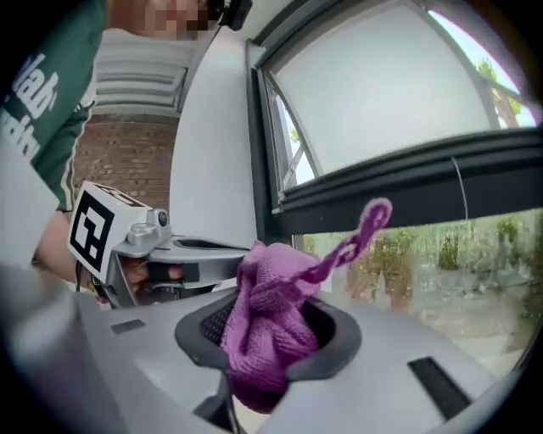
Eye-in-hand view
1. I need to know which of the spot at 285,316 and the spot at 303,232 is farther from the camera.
The spot at 303,232.
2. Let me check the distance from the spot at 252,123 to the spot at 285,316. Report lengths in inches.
~19.4 inches.
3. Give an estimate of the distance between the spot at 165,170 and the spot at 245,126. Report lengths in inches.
~48.3 inches.
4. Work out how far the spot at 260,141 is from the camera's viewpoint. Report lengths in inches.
~14.6 inches.
